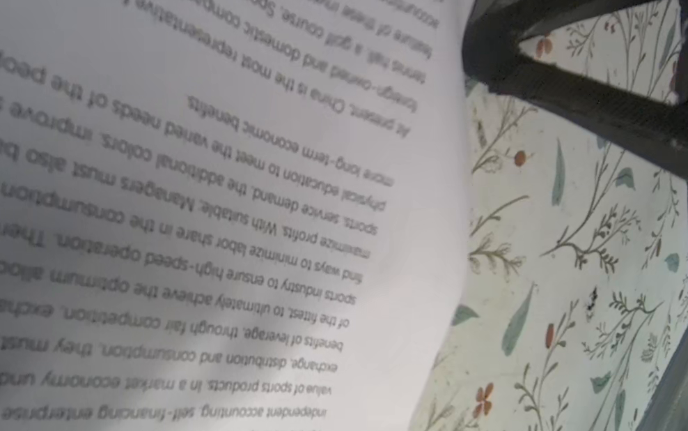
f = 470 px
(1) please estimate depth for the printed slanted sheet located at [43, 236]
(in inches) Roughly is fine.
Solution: Roughly 3 inches
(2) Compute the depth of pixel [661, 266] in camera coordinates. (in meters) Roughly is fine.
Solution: Roughly 0.32 meters
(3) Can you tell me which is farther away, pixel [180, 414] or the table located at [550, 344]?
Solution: The table located at [550, 344]
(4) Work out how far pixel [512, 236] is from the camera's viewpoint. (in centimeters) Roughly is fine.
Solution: Roughly 20 centimeters
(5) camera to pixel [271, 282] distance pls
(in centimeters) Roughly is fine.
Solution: Roughly 12 centimeters
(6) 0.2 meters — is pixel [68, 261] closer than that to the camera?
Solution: Yes
